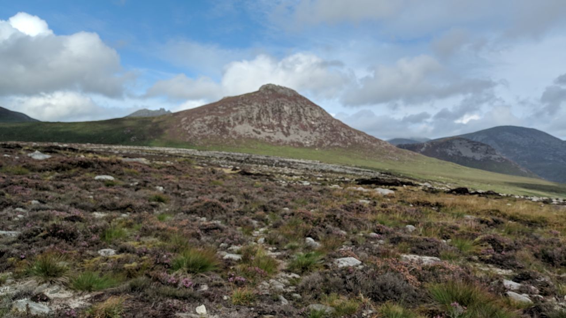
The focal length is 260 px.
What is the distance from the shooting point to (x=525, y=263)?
22.8 feet

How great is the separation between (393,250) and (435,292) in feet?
8.77

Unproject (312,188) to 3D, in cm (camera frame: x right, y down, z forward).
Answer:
(236, 232, 2069)

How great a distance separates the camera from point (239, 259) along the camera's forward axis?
655 cm

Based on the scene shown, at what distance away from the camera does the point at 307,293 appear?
5156 millimetres

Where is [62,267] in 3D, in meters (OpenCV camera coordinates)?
(-4.17, 2.06, 4.96)

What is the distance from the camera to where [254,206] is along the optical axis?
13.0 metres

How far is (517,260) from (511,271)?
712 mm

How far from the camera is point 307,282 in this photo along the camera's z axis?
5.46m

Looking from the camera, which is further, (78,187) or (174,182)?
(174,182)

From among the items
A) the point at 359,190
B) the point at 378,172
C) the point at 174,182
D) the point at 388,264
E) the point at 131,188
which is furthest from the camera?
the point at 378,172

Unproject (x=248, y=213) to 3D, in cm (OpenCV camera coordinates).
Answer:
(-154, 244, 1160)

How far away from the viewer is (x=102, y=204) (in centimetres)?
1023

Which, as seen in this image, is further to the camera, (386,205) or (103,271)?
(386,205)

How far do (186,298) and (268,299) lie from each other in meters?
1.45

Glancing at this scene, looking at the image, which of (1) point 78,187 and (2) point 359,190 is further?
(2) point 359,190

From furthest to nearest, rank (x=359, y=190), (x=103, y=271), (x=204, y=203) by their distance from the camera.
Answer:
(x=359, y=190) > (x=204, y=203) > (x=103, y=271)

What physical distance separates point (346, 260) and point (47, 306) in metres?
5.77

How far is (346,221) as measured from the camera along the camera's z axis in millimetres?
10609

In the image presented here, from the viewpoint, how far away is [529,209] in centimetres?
1508

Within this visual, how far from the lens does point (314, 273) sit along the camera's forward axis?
578 centimetres

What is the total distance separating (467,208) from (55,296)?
58.1ft

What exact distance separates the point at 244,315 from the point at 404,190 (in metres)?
21.1
